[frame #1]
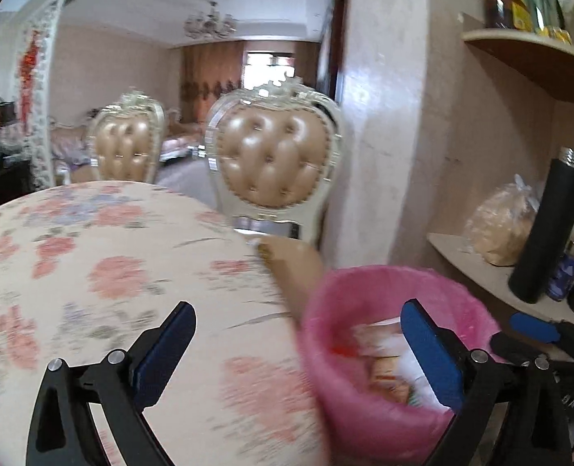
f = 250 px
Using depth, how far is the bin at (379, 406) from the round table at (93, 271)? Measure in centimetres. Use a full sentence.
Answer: The real-world distance between the bin at (379, 406) and the round table at (93, 271) is approximately 38.4 cm.
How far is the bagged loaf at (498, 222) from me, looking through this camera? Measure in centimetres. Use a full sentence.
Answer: The bagged loaf at (498, 222) is at a depth of 29.0 cm.
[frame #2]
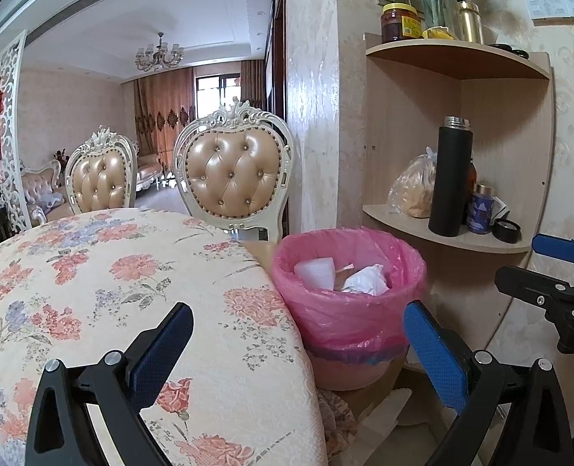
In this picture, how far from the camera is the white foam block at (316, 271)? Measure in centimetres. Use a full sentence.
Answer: From the viewpoint of this photo, the white foam block at (316, 271) is 40.7 cm away.
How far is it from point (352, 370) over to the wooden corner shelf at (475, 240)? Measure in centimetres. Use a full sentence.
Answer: The distance from point (352, 370) to the wooden corner shelf at (475, 240) is 32.5 cm.
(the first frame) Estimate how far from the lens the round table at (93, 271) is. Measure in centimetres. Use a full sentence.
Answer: Along the camera's viewing axis, the round table at (93, 271) is 28.5 cm out.
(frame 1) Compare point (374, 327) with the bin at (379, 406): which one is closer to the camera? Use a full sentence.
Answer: Depth-wise, of point (374, 327) and the bin at (379, 406), the nearer is the bin at (379, 406).
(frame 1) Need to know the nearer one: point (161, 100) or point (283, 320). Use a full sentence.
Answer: Of point (161, 100) and point (283, 320), the shallower in depth is point (283, 320).
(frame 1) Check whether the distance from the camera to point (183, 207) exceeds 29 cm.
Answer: Yes.
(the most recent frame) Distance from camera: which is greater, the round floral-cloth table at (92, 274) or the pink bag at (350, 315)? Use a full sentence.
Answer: Of the two, the round floral-cloth table at (92, 274) and the pink bag at (350, 315), the farther is the round floral-cloth table.
